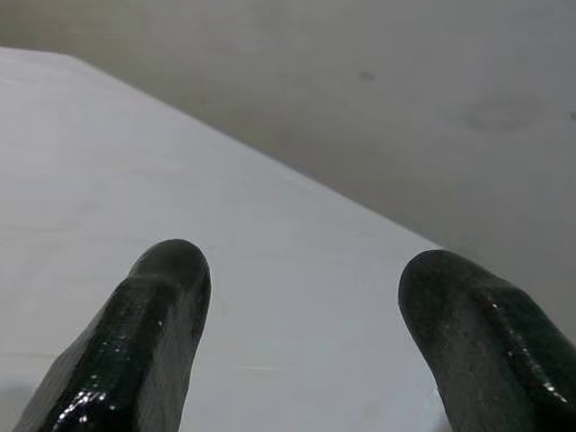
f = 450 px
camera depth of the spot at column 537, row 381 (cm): 6.1
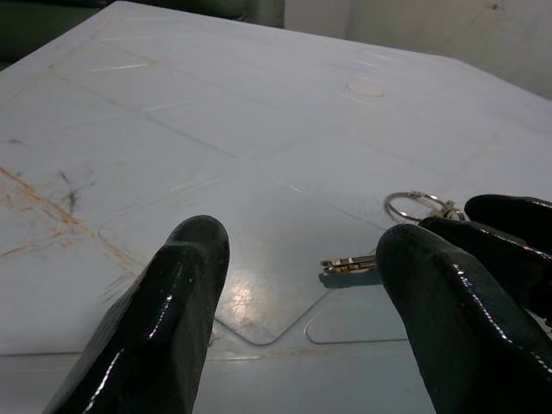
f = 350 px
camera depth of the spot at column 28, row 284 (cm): 14.4
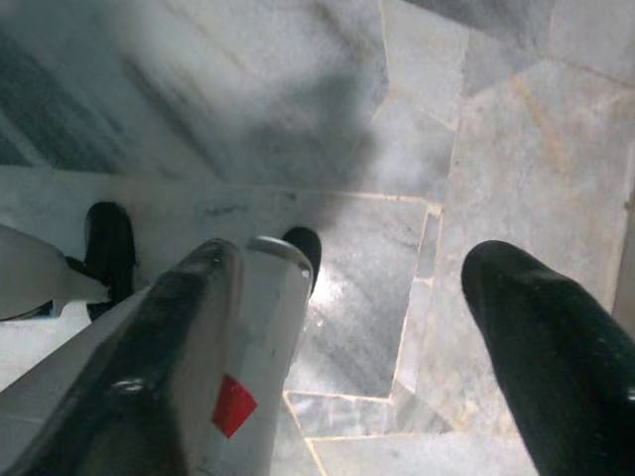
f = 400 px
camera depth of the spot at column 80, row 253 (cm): 63.2
